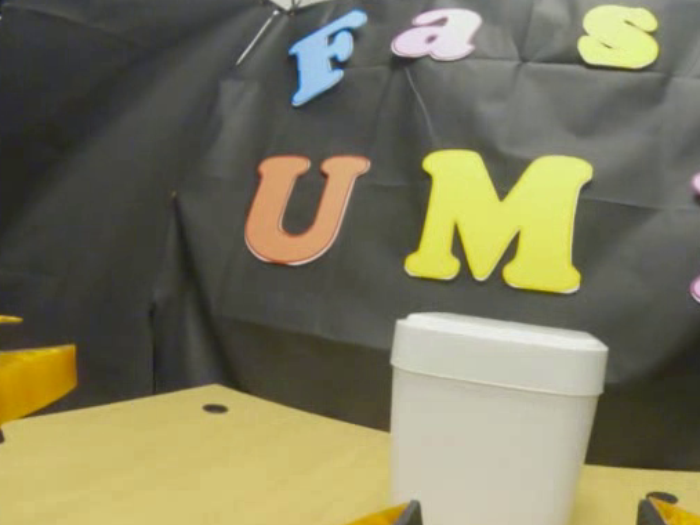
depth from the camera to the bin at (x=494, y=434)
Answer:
Roughly 34.7 cm
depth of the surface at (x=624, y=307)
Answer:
Roughly 66.4 cm
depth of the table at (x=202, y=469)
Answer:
Roughly 59.6 cm
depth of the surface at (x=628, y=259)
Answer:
Roughly 68.2 cm
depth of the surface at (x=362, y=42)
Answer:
Roughly 111.6 cm
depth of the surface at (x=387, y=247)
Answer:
Roughly 93.3 cm
